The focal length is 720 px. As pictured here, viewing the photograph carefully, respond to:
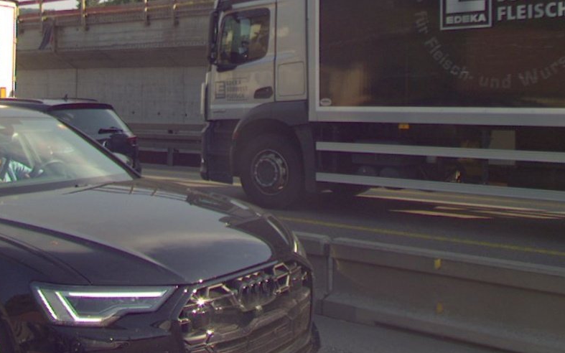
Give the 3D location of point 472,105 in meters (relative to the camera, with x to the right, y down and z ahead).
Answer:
(1.98, -0.76, 8.01)

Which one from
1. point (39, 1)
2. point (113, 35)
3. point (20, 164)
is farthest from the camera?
point (39, 1)

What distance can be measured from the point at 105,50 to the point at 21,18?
502cm

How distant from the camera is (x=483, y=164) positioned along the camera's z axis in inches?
339

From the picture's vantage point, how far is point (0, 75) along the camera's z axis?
16.4 m

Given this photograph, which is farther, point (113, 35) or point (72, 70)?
point (72, 70)

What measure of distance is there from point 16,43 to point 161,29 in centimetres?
496

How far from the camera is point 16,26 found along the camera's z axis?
16.3 metres

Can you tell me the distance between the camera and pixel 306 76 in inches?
364

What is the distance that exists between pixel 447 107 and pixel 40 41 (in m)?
18.5

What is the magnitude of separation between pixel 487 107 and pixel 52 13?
18.2 meters

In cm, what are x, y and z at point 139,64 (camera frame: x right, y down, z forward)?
(-451, -337, 2200)

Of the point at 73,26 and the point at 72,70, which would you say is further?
the point at 72,70

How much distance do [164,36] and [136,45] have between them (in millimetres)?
1178

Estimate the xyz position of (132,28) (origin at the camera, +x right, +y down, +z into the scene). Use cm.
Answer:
(-451, -430, 2091)

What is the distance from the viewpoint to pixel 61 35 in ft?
74.3

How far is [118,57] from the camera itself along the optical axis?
21.7 m

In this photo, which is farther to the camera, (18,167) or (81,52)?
(81,52)

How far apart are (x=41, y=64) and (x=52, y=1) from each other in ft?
8.53

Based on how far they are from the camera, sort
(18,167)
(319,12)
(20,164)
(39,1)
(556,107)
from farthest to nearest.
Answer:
(39,1) > (319,12) > (556,107) > (20,164) > (18,167)

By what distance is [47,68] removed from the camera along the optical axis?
964 inches

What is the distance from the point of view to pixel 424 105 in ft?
27.2

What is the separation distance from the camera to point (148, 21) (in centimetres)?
2047
